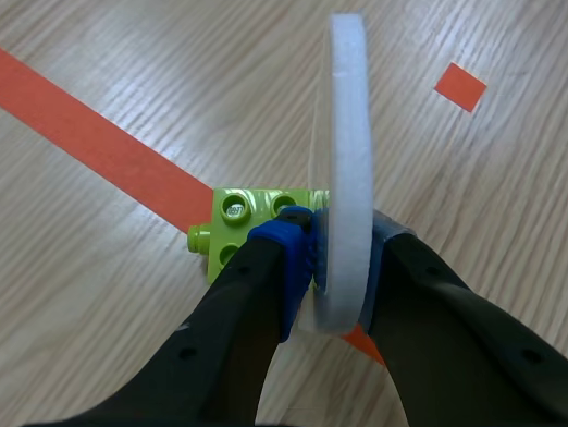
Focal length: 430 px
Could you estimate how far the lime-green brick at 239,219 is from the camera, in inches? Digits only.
6.8
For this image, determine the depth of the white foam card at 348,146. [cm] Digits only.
9.4
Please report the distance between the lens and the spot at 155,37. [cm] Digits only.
19.2
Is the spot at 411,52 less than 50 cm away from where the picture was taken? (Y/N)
Y
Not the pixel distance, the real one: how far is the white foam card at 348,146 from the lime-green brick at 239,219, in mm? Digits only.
87
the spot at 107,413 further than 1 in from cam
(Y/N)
Y
